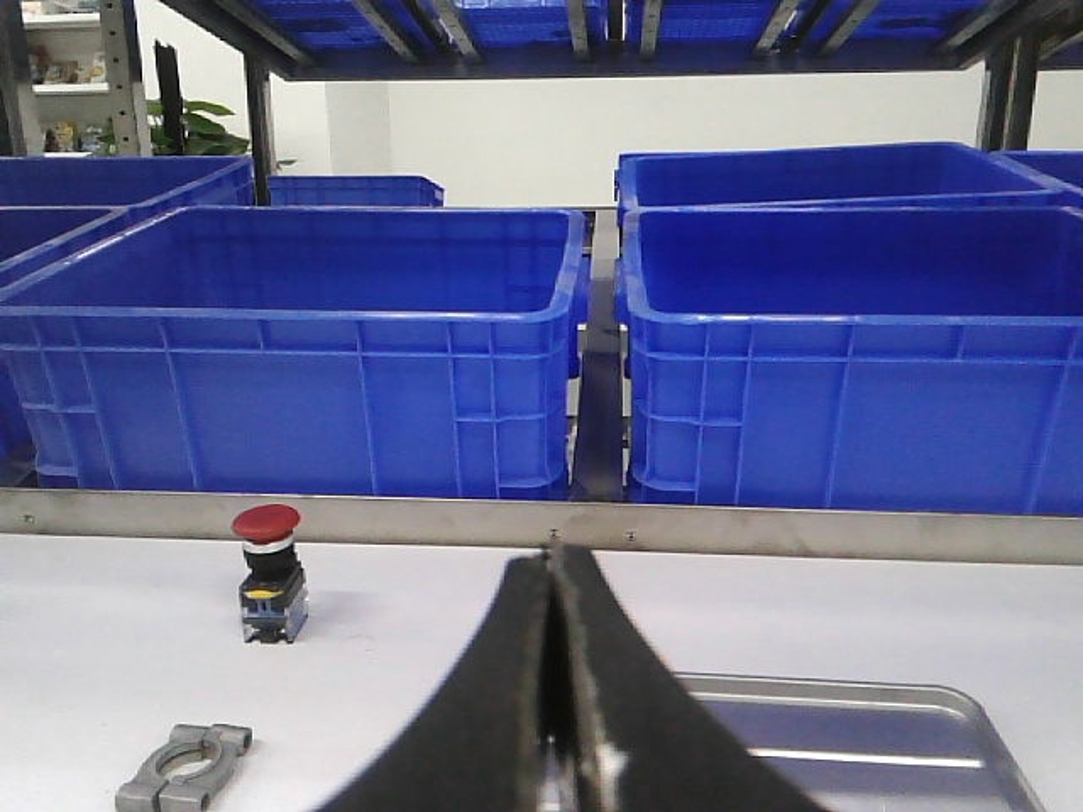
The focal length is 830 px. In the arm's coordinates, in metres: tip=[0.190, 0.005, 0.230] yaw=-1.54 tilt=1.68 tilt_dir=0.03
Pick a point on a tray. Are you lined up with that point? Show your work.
Tray: at (865, 745)
Going straight down, the gripper lands: below the picture
Gap right in the picture ≈ 0.146 m
Gap up in the picture ≈ 0.250 m
Picture right, in the arm's axes = (cos(yaw), sin(yaw)) = (cos(-1.54), sin(-1.54)) = (0.031, -1.000)
Picture up, in the arm's axes = (-sin(yaw), cos(yaw)) = (1.000, 0.031)
Move = gap right × picture right + gap up × picture up = 0.146 × (0.031, -1.000) + 0.250 × (1.000, 0.031) = (0.255, -0.138) m
Goal = tip + move = (0.190, 0.005) + (0.255, -0.138) = (0.445, -0.133) m
Distance to move = √(0.255² + (-0.138)²) = 0.290 m
Lined up (within 0.02 m)? 0.290 ≥ 0.02, so no
